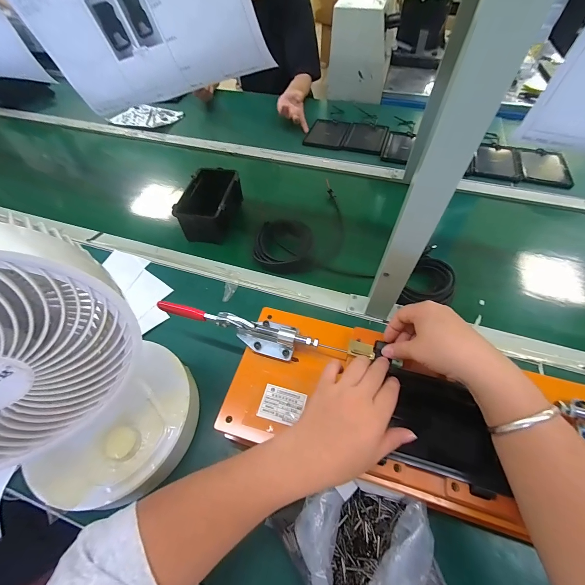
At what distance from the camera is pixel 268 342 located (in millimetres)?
393

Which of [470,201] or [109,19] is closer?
[109,19]

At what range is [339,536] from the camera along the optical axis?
0.322 metres

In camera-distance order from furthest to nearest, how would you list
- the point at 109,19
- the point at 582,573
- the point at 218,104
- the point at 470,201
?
1. the point at 470,201
2. the point at 218,104
3. the point at 109,19
4. the point at 582,573

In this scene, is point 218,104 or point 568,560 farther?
point 218,104

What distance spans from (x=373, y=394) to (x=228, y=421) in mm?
177

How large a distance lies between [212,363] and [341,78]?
1077mm

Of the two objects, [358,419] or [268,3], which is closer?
[358,419]

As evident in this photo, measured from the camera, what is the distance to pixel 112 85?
37.9 cm

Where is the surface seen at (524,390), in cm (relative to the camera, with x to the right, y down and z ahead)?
(19.3, 8.2, 23.7)

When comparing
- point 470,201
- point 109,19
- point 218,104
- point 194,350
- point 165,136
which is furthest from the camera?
point 470,201

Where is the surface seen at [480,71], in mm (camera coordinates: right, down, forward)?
(149, -174, 228)

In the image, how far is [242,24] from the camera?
274mm

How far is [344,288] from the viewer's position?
63.1 cm

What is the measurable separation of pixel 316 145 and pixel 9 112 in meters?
1.163

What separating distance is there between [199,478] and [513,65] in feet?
1.437

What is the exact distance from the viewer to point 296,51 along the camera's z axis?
107.9 centimetres

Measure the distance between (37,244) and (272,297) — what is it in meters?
0.343

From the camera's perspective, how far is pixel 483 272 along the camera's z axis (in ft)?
4.555

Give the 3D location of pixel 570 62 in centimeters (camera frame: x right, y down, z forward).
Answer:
(21.6, -17.9, 22.5)

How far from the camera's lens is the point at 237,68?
1.023ft

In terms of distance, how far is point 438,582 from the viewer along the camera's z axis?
1.009ft

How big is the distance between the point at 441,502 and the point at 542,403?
14.7 cm
